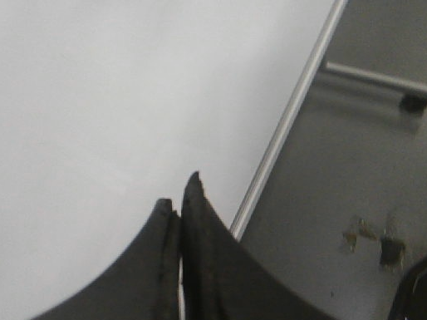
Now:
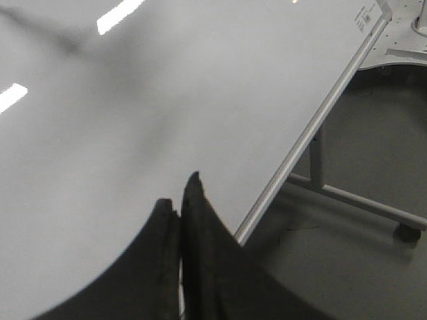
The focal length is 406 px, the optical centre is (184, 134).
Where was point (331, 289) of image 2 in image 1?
[338, 168]
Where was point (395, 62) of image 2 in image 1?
out of view
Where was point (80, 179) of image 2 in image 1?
[72, 165]
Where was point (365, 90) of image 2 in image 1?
out of view
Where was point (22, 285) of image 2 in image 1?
[34, 295]
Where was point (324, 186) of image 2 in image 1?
[328, 65]
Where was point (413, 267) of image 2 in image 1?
[420, 136]
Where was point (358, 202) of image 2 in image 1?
[363, 78]
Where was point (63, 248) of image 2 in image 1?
[70, 245]
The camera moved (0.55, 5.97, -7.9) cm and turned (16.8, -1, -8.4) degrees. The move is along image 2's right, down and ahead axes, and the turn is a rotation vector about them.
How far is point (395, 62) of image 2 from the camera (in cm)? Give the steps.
Same point in image 1: out of view, so can't triangulate
Depth: about 161.6 cm
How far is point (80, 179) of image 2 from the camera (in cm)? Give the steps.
Same point in image 1: (72, 165)
Lens distortion: small
Without the rotation = (72, 165) rotated by (-16.8, 1, 8.4) degrees = (60, 272)
Parallax in y = 272 - 179 = 93 px
Pixels from centre = 272 - 134 = 138 px
Depth = (focal length * move down - pixels from centre * move ahead) / parallax = (406 * 5.97 - 138 * (-7.9)) / 93 = (2423.82 - (-1090.2)) / 93 = 3514.02 / 93 = 37.8 cm
